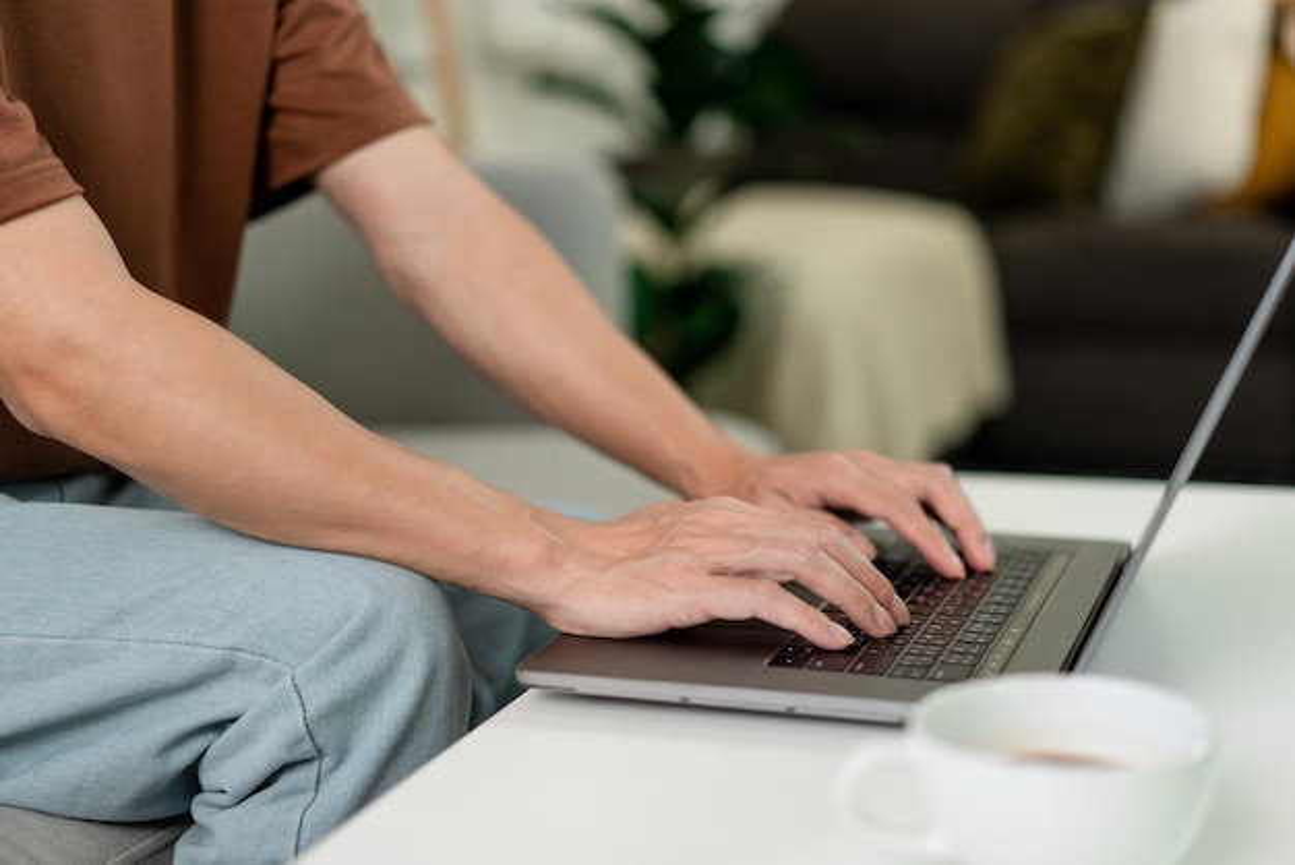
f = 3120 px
What's the z-distance of the cream blanket from the camera? Measure in metres. Roughly is fine. Digits only. Answer: 4.0
From where the camera stands, is the laptop keyboard or the cup rim closer? Answer: cup rim
What is the depth value of the surface at x=1111, y=652? Measure in metres. Roughly is fine. Digits only. Answer: 1.5
Estimate the distance from the camera to the surface at x=979, y=379. Measure in metres. Roughly is fine. Digits only. Answer: 4.2
please estimate depth for the surface at x=1269, y=123
Measure in metres. Roughly is fine. Digits only. Answer: 4.1
how far is the cup rim at pixel x=1070, y=685 from the surface at x=1111, y=652 in real life
Measure in metres. Roughly is fine. Digits only. Answer: 0.3
I need to know if the surface at x=67, y=214 is closer than 0.99 metres to the camera. Answer: no
